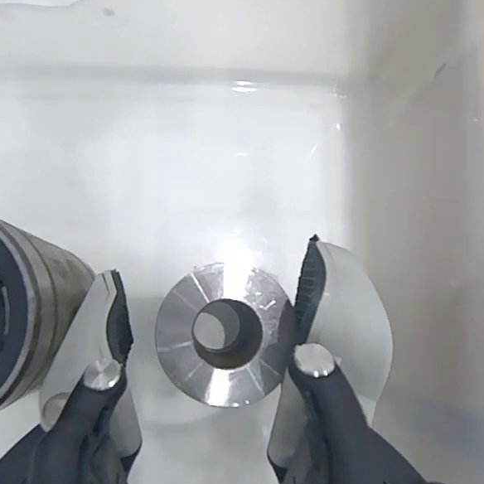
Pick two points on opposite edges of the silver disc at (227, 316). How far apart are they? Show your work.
Real size ≈ 3.7 cm
Edge pixels: (214, 405), (235, 267)
Size in the image = √((235 - 214)² + (405 - 267)²) = 140 px
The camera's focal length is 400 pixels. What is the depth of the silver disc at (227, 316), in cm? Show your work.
Depth = focal length · real size / size in the image = 400 · 3.7 / 140 = 10.6 cm
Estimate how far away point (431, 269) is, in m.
0.12
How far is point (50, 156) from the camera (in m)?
0.16
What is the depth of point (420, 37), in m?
0.12
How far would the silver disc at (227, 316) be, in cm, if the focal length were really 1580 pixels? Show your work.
Depth = focal length · real size / size in the image = 1580 · 3.7 / 140 = 41.8 cm
